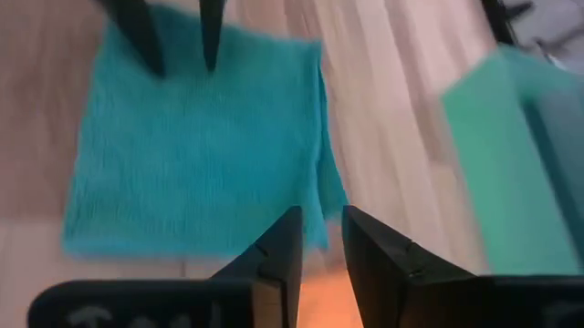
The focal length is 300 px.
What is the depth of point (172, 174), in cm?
16.6
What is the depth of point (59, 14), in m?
0.174
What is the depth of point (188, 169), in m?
0.171
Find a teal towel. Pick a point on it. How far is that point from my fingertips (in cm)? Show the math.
Where the fingertips would meet: pixel (320, 215), depth ≈ 10.9 cm
Teal towel: pixel (192, 155), depth ≈ 17.4 cm
Forward = object depth − fingertip depth = 17.4 − 10.9 = 6.5 cm
Right of the fingertips ≈ -6.9 cm
Down from the fingertips ≈ -2.4 cm
Distance = √(forward² + right² + down²) = √(6.5² + (-6.9)² + (-2.4)²) = 9.8 cm
